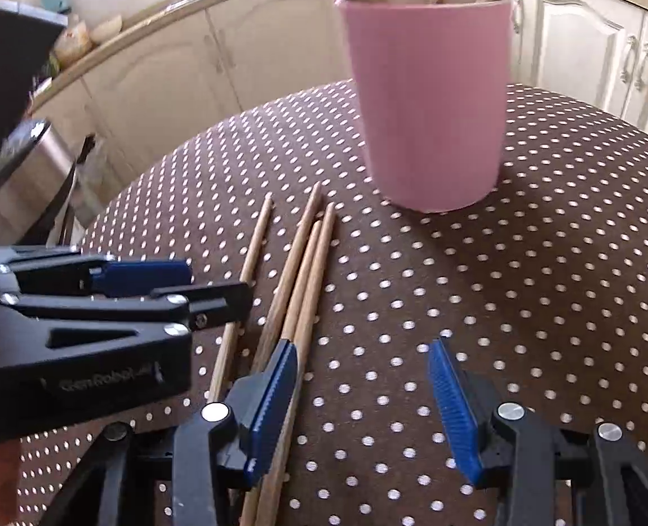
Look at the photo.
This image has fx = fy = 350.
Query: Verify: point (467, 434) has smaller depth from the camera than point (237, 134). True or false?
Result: True.
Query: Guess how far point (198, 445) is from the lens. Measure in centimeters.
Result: 6.7
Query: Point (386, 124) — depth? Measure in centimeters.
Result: 15.0
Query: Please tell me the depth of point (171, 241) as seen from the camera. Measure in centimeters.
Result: 20.9
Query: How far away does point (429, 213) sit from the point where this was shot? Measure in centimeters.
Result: 17.5
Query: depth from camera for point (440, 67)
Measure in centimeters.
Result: 11.4
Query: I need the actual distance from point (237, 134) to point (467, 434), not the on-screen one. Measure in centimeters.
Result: 27.4
